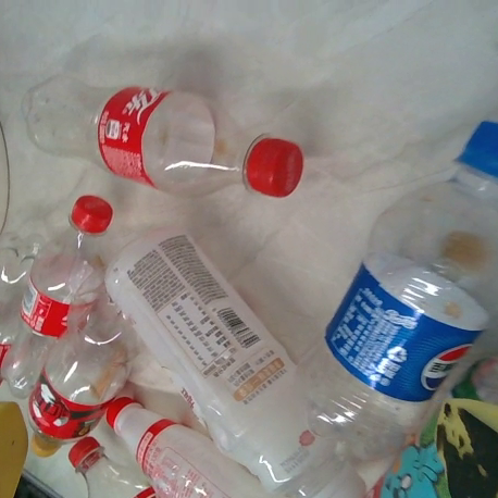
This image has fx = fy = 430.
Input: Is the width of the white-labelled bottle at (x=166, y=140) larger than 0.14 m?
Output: no
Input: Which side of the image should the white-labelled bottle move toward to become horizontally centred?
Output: right
